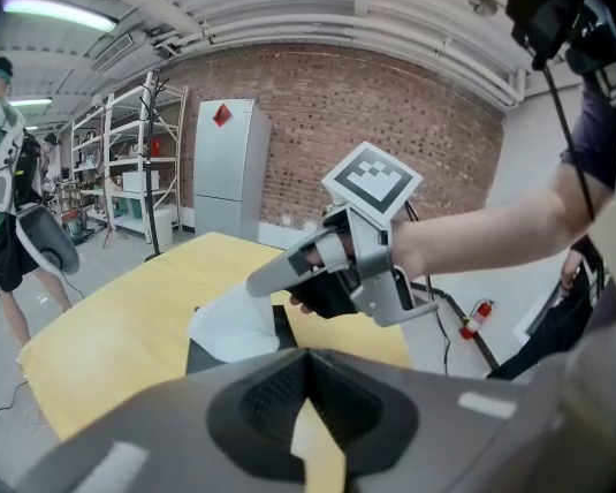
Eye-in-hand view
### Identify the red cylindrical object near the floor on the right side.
A fire extinguisher.

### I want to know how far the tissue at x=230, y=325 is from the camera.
Roughly 15.4 cm

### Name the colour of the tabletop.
The tabletop is yellow.

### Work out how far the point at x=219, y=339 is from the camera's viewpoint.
Roughly 14.4 cm

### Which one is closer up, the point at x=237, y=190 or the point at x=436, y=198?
The point at x=237, y=190

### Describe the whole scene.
A person's arm reaches over a yellow table, working a hand-held gripper with a black-and-white square marker on it, and the gripper holds a thin white sheet above a dark object. Behind the table are a brick wall, a pale refrigerator with a red diamond-shaped decoration and white shelves full of items. Other people are partly visible at the sides of the room.

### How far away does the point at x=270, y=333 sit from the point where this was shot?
Roughly 16.5 cm

